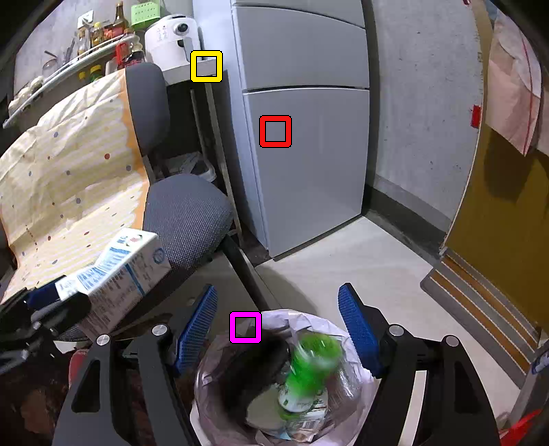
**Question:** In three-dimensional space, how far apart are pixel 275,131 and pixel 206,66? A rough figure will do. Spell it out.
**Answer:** thirty centimetres

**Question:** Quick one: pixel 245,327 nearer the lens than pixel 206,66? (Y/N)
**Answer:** Y

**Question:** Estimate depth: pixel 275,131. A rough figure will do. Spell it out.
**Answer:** fifty-four centimetres

